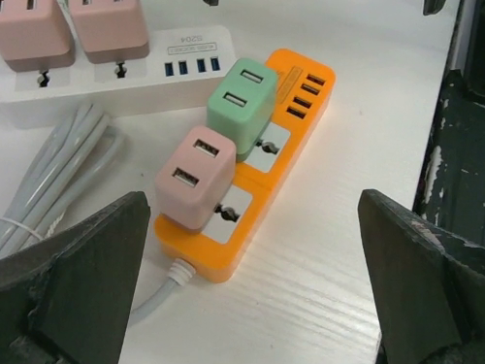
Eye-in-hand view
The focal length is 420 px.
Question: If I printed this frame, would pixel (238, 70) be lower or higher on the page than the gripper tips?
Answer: Higher.

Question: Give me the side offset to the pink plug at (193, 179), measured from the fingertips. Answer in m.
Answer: 0.03 m to the left.

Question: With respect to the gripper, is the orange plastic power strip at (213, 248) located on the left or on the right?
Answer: Left.

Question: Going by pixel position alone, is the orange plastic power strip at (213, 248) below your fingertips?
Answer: Yes.

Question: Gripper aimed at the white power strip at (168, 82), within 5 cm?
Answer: No.

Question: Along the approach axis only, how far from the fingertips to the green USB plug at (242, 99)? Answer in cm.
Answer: 8 cm.

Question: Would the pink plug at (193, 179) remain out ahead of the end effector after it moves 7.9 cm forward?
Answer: No.

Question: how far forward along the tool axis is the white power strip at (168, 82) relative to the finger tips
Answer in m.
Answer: 0.13 m.

